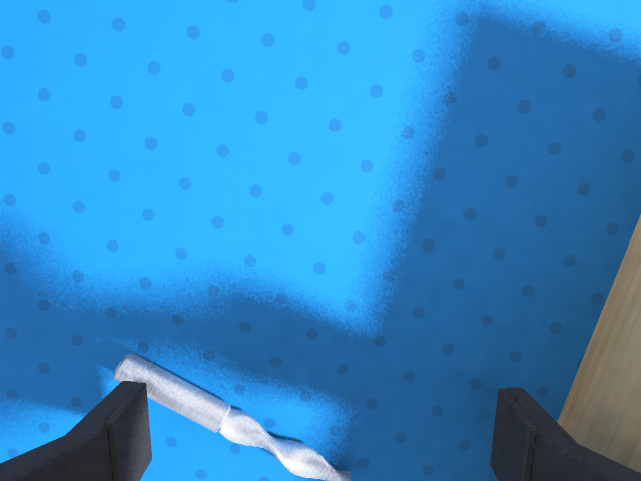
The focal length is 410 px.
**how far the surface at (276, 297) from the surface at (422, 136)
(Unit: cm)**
About 5.9 cm.

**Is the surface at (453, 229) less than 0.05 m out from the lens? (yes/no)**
No

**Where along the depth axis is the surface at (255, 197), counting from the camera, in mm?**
Its depth is about 113 mm.

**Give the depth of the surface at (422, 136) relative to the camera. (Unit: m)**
The depth is 0.110 m.

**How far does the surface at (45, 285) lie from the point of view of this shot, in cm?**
The camera is 11.9 cm from the surface at (45, 285).

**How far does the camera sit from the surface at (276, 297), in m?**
About 0.118 m.

